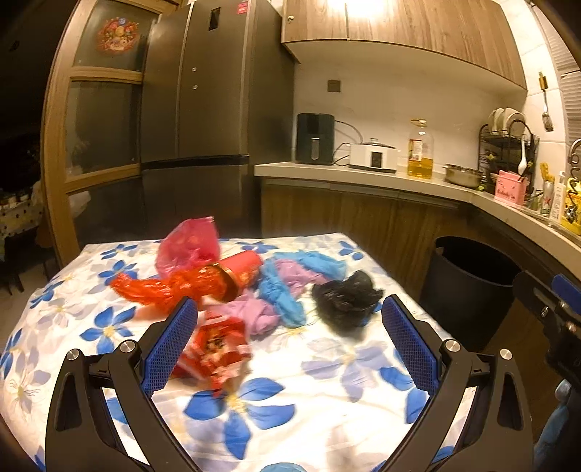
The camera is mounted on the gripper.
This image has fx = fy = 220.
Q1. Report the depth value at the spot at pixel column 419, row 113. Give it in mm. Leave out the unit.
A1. 1087

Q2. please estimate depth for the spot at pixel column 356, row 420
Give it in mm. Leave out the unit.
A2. 153

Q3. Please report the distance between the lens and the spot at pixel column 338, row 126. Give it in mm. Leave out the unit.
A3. 1272

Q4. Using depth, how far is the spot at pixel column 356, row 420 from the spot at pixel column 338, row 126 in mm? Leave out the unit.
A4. 1443

